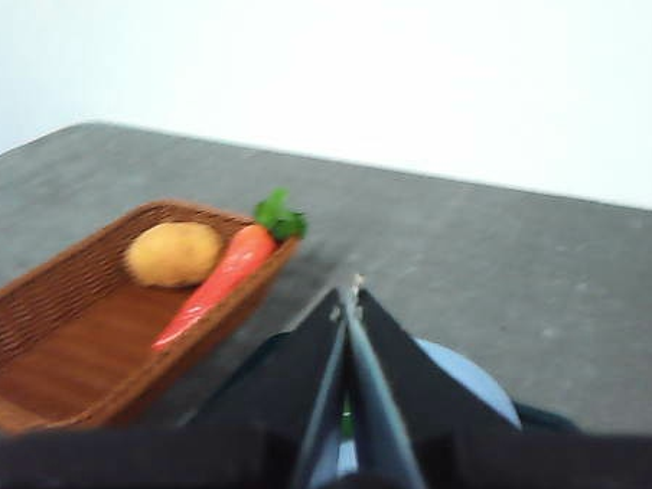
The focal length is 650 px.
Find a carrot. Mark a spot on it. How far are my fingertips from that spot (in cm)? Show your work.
Where the fingertips would meet: pixel (347, 305), depth ≈ 13.4 cm
Carrot: pixel (251, 245), depth ≈ 57.9 cm
Forward = object depth - fingertip depth = 57.9 - 13.4 = 44.5 cm
Right of the fingertips ≈ -8.5 cm
Down from the fingertips ≈ 3.3 cm
Total distance = √(forward² + right² + down²) = √(44.5² + (-8.5)² + 3.3²) = 45.4 cm
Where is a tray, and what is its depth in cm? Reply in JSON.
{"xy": [52, 351], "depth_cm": 55.5}
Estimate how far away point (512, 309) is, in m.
0.599
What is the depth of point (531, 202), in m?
0.782
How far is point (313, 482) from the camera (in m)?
0.088
